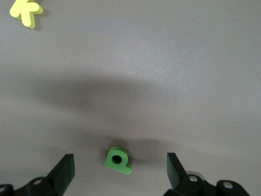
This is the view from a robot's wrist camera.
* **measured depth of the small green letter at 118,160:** 17.9 centimetres.
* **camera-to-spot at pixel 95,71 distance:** 16.7 centimetres.
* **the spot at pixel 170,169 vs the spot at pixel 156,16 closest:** The spot at pixel 170,169.
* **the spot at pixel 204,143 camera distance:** 18.2 centimetres.
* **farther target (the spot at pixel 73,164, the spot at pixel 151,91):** The spot at pixel 151,91.
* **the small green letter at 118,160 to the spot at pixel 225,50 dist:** 16.9 centimetres.
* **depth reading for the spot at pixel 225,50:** 16.8 centimetres.
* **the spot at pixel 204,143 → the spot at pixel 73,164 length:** 14.3 centimetres.
